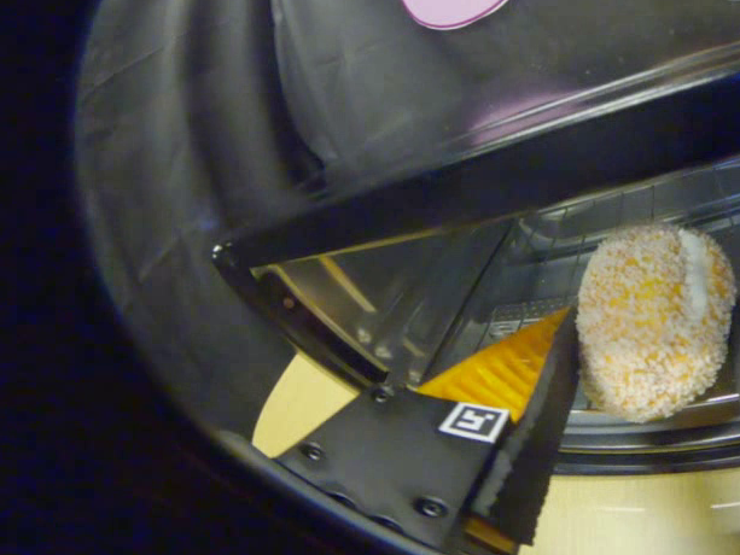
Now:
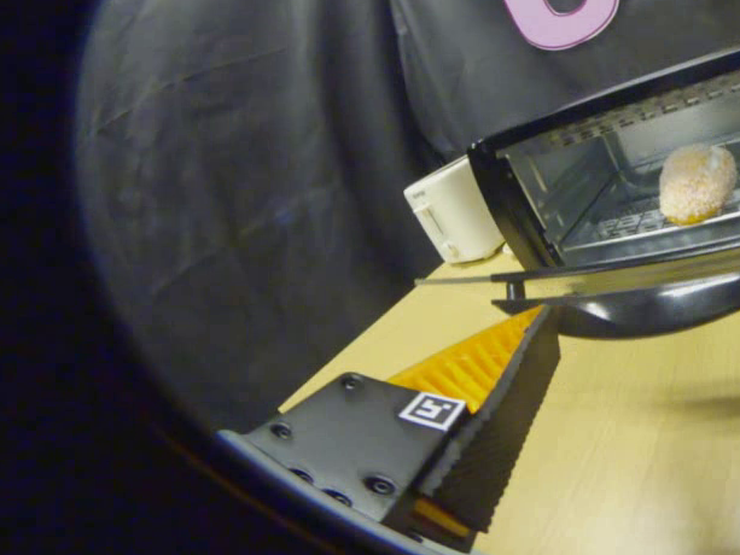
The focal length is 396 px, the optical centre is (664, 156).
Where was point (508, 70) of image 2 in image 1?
[397, 59]
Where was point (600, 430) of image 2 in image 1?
out of view
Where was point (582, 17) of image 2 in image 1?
out of view
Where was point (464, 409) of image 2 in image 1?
on the gripper
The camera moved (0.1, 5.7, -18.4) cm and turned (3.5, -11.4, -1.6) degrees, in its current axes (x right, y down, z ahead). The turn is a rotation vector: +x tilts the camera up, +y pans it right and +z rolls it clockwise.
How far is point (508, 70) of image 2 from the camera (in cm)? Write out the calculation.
In image 1: (397, 59)
Lens distortion: too large to triangulate
Depth by eye ≈ 80.7 cm
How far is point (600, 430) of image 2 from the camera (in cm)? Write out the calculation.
In image 1: out of view, so can't triangulate
Depth by eye ≈ 19.1 cm
